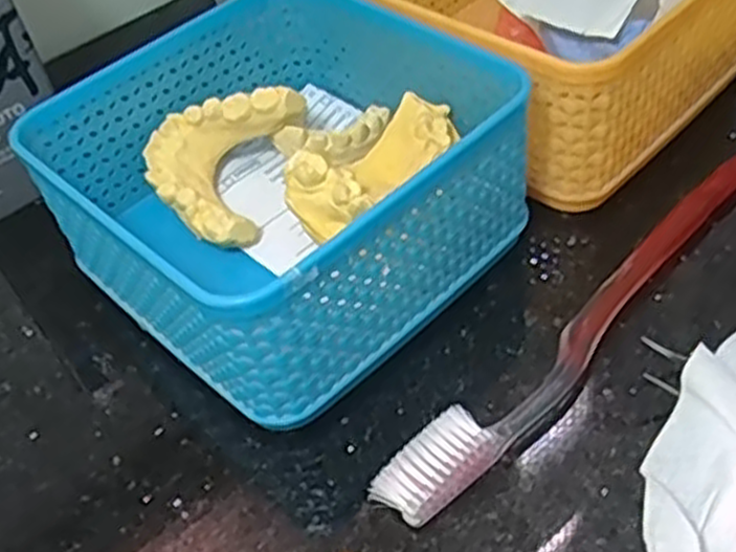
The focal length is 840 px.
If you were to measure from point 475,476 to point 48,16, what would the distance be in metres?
0.35

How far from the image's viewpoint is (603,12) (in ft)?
1.02

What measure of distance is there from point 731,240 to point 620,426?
9.0 cm

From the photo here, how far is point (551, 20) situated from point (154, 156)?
160mm

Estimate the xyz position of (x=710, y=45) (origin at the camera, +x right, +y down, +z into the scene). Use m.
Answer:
(0.129, -0.087, 0.312)

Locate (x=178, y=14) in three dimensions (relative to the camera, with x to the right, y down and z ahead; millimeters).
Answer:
(-105, -145, 474)

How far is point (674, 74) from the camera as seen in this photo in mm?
300

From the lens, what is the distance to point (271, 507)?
244 millimetres

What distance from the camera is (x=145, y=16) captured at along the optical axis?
0.47 m

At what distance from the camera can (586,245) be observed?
30.0 cm

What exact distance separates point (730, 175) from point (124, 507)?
9.32 inches

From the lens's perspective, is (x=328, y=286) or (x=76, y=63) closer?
(x=328, y=286)

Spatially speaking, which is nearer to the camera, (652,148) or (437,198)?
(437,198)

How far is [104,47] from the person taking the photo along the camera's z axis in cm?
47.8

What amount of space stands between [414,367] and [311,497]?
0.05m

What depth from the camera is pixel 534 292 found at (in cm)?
28.7

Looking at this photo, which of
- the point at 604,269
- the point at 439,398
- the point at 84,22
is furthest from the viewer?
the point at 84,22

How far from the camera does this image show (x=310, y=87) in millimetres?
355

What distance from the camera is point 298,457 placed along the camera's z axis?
0.25 m

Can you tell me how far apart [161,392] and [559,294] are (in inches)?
5.41

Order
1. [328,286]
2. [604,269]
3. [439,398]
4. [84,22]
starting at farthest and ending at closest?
[84,22] → [604,269] → [439,398] → [328,286]

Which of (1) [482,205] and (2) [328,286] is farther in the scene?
(1) [482,205]

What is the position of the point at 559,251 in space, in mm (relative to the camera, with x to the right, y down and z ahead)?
(69, -9, 300)
